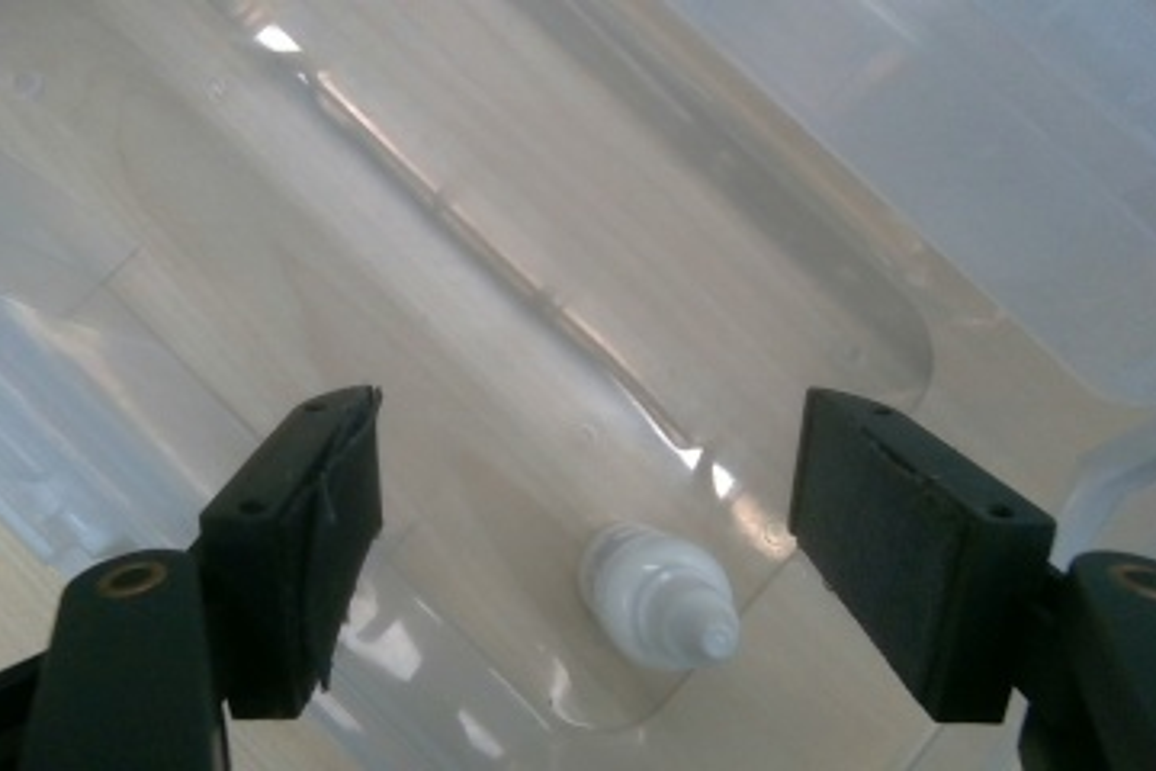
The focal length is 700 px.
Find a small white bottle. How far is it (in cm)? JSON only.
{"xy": [656, 595], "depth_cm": 14.7}
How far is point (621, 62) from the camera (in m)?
0.23
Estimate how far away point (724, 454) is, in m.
0.22
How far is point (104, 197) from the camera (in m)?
0.22
